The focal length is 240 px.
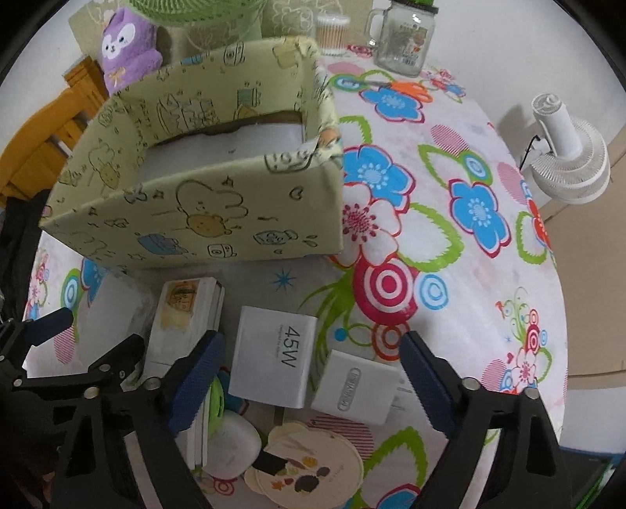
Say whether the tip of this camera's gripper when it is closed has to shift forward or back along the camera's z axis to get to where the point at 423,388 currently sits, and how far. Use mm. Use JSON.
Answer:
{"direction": "back", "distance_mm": 49}

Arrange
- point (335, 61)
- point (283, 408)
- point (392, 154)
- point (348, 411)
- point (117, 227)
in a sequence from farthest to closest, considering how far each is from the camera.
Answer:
point (335, 61), point (392, 154), point (283, 408), point (348, 411), point (117, 227)

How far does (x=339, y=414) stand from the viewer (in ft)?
0.39

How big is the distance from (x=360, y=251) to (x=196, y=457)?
0.572 ft

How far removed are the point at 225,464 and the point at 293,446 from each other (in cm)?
4.8

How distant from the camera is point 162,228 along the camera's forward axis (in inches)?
4.10

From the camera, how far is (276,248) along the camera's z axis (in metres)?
0.14

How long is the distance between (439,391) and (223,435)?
13.1 centimetres

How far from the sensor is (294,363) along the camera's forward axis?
0.419 ft

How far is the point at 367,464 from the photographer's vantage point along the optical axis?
0.13 m

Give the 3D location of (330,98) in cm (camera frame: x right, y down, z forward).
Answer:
(0.9, -8.0, 9.3)

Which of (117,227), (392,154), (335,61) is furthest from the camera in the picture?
(335,61)

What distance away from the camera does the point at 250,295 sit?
0.542 ft

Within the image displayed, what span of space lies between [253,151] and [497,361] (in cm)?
28.2

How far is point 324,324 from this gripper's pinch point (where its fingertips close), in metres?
0.03

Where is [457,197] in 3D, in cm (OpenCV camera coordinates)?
(13.9, -6.7, 19.2)

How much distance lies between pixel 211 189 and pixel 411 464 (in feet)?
0.70

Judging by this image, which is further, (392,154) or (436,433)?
(392,154)

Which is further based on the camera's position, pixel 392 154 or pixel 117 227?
pixel 392 154

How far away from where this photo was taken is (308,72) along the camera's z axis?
0.418 feet

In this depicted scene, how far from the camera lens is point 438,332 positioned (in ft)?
0.51

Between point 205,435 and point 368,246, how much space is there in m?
0.17

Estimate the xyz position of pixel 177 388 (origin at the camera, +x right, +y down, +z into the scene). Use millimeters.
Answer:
(-46, 42, 66)

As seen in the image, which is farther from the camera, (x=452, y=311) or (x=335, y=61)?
(x=335, y=61)

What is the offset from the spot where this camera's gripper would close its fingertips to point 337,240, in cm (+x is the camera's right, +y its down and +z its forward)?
(1.4, -5.2, 0.8)

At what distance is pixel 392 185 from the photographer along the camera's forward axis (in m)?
0.19

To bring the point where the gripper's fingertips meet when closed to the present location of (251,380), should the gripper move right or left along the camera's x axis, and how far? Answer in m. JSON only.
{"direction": "left", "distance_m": 0.035}
